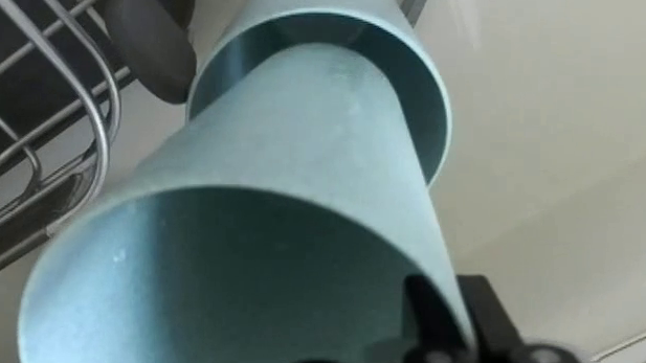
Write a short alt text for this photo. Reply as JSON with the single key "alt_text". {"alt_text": "Close-up of two cups, one partly inside the other, near a metal wire rack on a pale surface."}
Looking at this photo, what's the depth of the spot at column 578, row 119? 15.7 inches from the camera.
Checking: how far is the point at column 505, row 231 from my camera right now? Approximately 17.2 inches.
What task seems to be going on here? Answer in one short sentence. A gripper seems to be handling one of two cups, perhaps stacking or separating them.
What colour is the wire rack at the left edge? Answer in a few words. Silvery grey
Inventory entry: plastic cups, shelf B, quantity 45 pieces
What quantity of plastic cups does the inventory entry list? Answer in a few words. 45 pieces
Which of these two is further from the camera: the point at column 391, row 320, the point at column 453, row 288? The point at column 391, row 320 is more distant.
